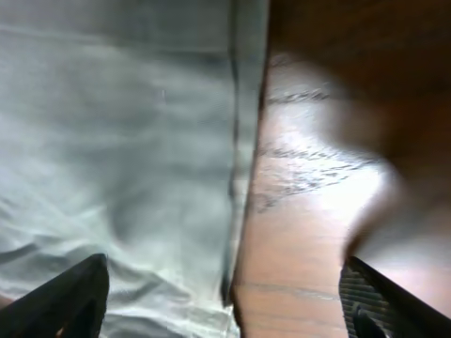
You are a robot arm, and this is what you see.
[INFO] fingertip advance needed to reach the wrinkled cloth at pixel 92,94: 21 mm
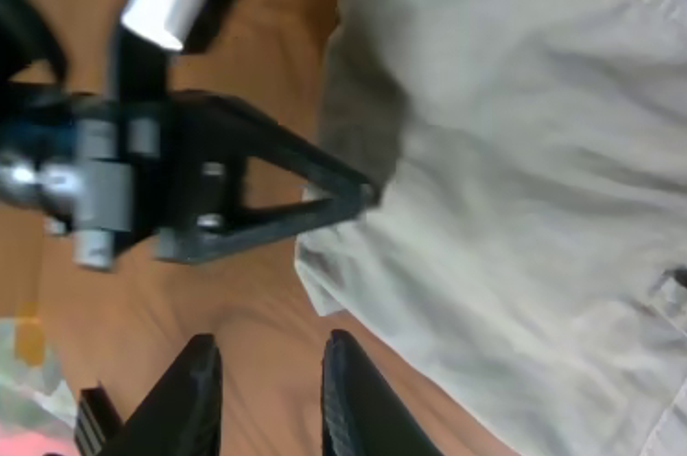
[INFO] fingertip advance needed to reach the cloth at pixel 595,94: 105 mm
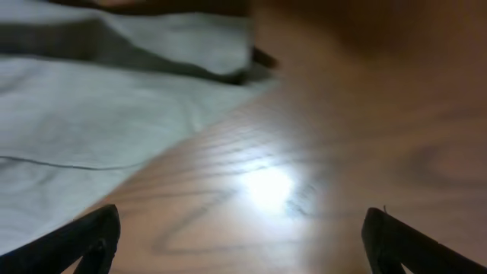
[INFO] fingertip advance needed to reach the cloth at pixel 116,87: 113 mm
